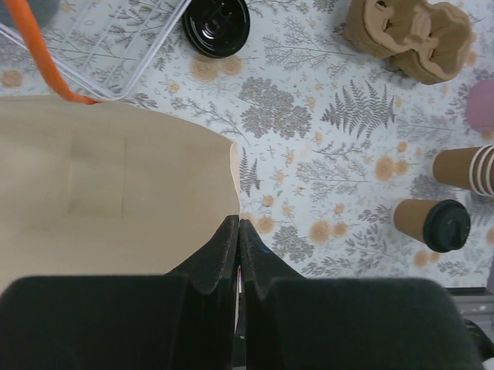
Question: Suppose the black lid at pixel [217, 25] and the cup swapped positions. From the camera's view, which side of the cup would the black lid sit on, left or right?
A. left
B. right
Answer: B. right

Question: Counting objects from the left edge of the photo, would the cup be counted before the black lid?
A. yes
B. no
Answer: B. no

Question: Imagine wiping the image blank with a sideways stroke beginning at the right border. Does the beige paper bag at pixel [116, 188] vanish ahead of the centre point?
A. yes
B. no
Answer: B. no

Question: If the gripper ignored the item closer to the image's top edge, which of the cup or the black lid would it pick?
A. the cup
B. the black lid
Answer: A. the cup

